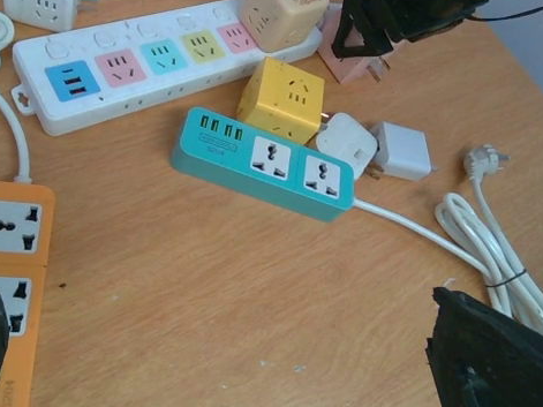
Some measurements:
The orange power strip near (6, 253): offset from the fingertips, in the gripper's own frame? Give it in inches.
Move 5.2 inches to the left, 4.2 inches down and 6.0 inches forward.

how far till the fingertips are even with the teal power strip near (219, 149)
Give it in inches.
About 10.4 inches along the axis.

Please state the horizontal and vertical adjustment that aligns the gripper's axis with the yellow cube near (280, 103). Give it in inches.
To line the gripper up with the yellow cube near (280, 103) in its own frame, it should move 2.0 inches to the right and 2.1 inches down.

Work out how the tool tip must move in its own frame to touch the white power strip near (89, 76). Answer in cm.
The TCP reaches the white power strip near (89, 76) after a tool-frame translation of 10.4 centimetres to the left, 3.0 centimetres down and 28.1 centimetres forward.

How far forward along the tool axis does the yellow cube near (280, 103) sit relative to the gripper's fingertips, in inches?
Around 11.3 inches to go.

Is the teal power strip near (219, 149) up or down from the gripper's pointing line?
To aim directly at the teal power strip near (219, 149), the end effector must shift, in its own frame, down.

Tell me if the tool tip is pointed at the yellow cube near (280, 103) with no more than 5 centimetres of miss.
no

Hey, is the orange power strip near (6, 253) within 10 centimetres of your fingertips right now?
no

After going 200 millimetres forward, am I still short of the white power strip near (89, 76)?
yes

